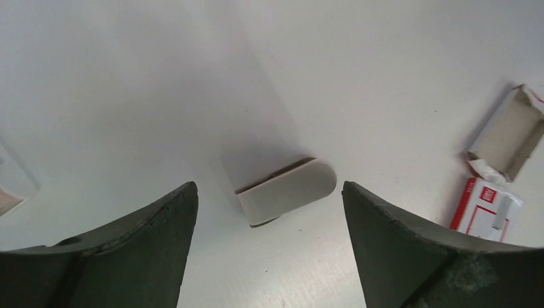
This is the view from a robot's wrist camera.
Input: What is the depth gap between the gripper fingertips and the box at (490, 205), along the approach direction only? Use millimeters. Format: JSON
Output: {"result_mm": 18}
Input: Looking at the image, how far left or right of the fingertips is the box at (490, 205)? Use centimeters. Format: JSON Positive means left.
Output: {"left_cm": -16.1}
